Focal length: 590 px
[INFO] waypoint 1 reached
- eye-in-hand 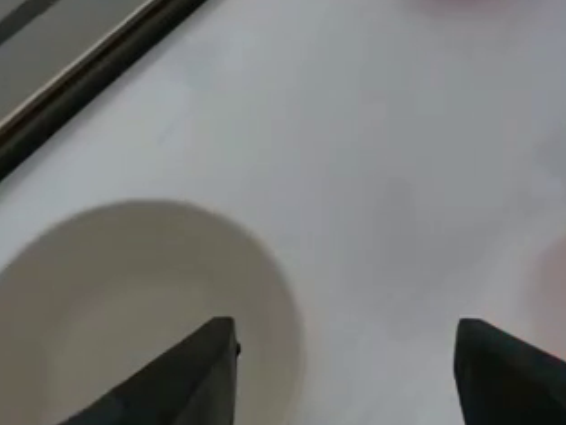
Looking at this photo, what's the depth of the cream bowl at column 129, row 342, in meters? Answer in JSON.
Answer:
{"estimate_m": 0.366}
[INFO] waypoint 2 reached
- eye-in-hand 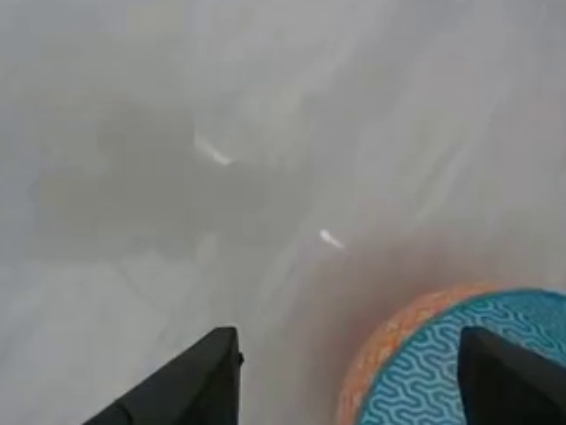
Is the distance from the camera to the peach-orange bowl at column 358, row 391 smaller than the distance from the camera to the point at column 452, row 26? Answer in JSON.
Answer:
{"estimate": true}
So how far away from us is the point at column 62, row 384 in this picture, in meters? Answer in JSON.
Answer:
{"estimate_m": 0.237}
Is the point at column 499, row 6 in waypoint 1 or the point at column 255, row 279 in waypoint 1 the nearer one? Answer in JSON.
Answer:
{"estimate": "point at column 255, row 279 in waypoint 1"}
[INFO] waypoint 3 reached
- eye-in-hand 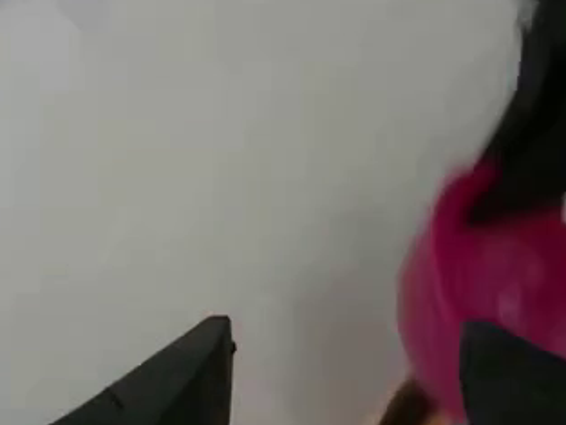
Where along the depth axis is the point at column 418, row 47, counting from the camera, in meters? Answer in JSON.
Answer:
{"estimate_m": 0.436}
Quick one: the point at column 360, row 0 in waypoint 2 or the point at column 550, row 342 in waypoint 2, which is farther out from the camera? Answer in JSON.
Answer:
{"estimate": "point at column 360, row 0 in waypoint 2"}
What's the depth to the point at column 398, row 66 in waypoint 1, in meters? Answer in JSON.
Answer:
{"estimate_m": 0.486}
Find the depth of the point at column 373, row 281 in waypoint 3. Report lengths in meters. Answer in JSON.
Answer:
{"estimate_m": 0.358}
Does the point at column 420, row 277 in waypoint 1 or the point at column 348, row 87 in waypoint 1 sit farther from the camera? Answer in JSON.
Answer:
{"estimate": "point at column 348, row 87 in waypoint 1"}
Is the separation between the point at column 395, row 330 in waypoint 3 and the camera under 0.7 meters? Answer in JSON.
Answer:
{"estimate": true}
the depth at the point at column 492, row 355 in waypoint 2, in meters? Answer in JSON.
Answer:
{"estimate_m": 0.086}
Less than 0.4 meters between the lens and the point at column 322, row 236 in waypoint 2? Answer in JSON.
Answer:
{"estimate": true}
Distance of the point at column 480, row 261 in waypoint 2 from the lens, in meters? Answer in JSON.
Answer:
{"estimate_m": 0.270}
